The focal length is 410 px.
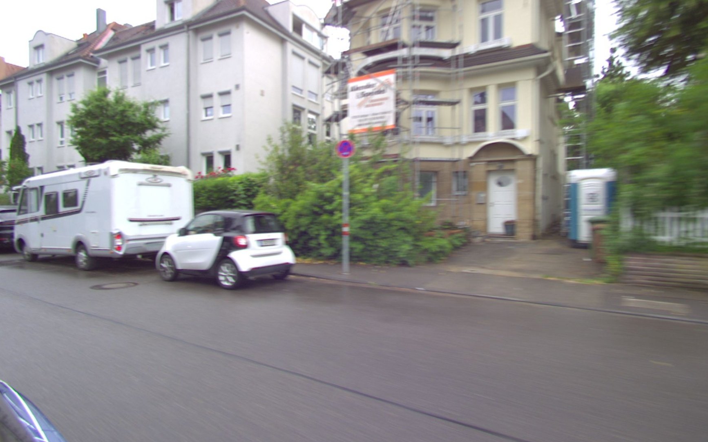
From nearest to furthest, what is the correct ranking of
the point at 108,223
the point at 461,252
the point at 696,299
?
the point at 696,299 < the point at 108,223 < the point at 461,252

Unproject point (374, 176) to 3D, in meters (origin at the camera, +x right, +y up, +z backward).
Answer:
(0.63, 1.35, -12.53)

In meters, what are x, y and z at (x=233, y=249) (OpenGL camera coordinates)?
(-2.25, -0.51, -7.62)

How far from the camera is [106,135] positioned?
1797cm

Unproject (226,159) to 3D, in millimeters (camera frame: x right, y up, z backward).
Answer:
(-6909, 3266, -22025)

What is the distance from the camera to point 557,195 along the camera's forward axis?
19.3 metres

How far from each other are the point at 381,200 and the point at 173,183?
18.5ft

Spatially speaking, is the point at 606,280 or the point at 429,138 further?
the point at 429,138

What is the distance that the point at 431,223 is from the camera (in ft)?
35.1

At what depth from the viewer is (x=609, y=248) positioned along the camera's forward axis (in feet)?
26.5

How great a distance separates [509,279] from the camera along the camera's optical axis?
823 centimetres

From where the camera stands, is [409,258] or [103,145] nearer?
[409,258]

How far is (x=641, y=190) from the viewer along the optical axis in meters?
7.37

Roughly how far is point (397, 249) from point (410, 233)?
735mm

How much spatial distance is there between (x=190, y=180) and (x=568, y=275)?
9.72 m

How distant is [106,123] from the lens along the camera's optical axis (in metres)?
17.0

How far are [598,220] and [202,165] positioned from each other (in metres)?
17.4

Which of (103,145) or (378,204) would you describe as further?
(103,145)

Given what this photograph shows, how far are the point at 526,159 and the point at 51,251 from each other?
580 inches

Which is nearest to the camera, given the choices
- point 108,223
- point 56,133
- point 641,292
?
point 641,292

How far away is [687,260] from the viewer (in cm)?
728

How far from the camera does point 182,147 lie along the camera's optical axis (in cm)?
2055

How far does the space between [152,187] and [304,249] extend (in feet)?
14.0
